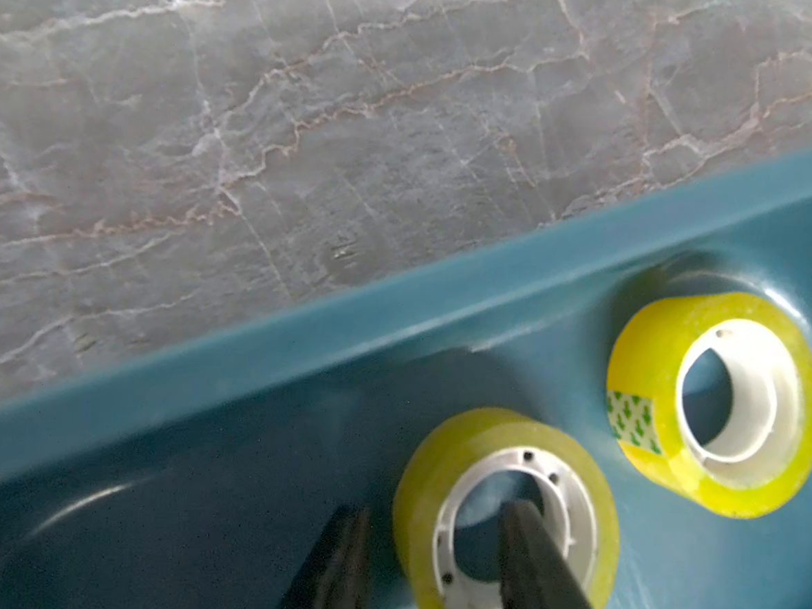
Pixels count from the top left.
If the yellow tape roll at pixel (x=743, y=472) and the yellow-tinted tape roll at pixel (x=486, y=432) traded places in a tray, with the yellow tape roll at pixel (x=743, y=472) moving to where the yellow-tinted tape roll at pixel (x=486, y=432) is, which way in the image would the yellow tape roll at pixel (x=743, y=472) move, left or right?
[A] left
[B] right
A
If the robot visits the yellow tape roll at pixel (x=743, y=472) first and then the yellow-tinted tape roll at pixel (x=486, y=432), which way does it travel between them, right or left?
[A] right
[B] left
B
